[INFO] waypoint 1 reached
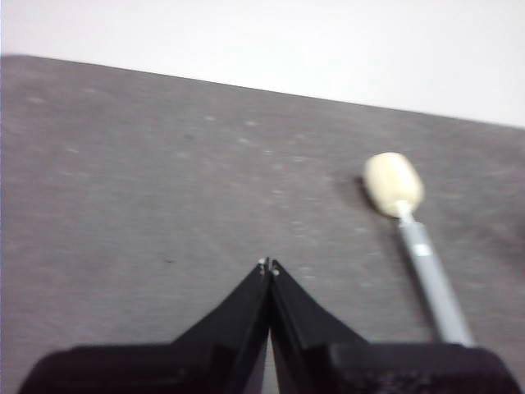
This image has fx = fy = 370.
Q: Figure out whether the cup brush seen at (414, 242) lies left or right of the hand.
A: Right, no doubt.
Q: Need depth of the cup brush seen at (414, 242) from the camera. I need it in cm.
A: The depth is 35.9 centimeters.
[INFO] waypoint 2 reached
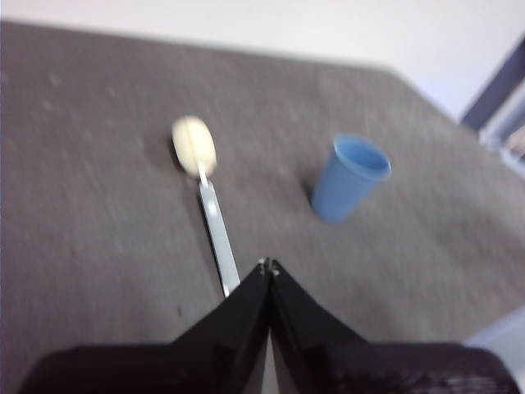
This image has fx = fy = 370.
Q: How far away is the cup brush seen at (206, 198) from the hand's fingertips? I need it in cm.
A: About 34.3 centimeters straight-line.
